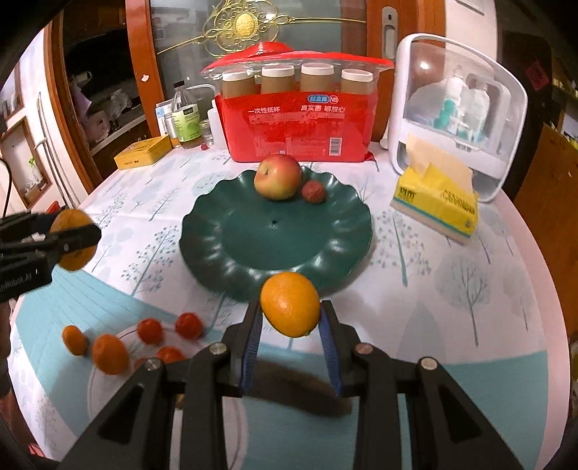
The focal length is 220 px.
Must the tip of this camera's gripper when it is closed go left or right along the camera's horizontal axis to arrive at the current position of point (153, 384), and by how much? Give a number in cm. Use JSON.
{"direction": "left", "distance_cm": 4.7}

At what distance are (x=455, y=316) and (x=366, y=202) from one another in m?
0.21

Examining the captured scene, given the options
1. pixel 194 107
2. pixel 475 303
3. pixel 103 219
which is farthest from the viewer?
pixel 194 107

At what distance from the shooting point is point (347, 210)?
288mm

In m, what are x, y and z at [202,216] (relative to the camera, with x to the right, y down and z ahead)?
(-0.122, -0.045, 0.290)

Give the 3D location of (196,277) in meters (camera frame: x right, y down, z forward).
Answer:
(-0.096, 0.030, 0.212)

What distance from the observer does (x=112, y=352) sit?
14.9 centimetres

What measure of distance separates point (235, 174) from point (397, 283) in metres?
0.34

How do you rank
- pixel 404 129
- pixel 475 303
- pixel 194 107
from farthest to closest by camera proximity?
pixel 194 107, pixel 404 129, pixel 475 303

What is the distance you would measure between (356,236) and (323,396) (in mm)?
175

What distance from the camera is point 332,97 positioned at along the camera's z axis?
294 millimetres

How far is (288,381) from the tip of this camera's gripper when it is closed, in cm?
8.7

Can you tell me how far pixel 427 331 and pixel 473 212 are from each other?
180 millimetres

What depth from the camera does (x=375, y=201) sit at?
0.32 metres

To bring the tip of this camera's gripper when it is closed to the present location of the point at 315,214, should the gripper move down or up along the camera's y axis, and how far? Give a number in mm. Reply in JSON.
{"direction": "up", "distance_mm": 83}

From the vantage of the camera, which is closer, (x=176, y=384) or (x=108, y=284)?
(x=176, y=384)

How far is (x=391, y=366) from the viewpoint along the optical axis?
65mm

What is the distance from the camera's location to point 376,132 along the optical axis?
476 millimetres

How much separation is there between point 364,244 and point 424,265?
3.51 inches

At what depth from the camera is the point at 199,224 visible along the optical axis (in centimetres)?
28.0

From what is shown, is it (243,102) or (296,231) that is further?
(243,102)

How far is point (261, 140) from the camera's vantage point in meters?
0.37

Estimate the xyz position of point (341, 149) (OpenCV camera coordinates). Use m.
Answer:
(0.098, -0.188, 0.380)

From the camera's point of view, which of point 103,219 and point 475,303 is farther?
point 103,219

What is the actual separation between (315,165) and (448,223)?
0.26 m

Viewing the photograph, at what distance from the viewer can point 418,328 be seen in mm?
188

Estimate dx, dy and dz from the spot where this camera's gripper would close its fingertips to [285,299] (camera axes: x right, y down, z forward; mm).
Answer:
(-3, -11, -22)
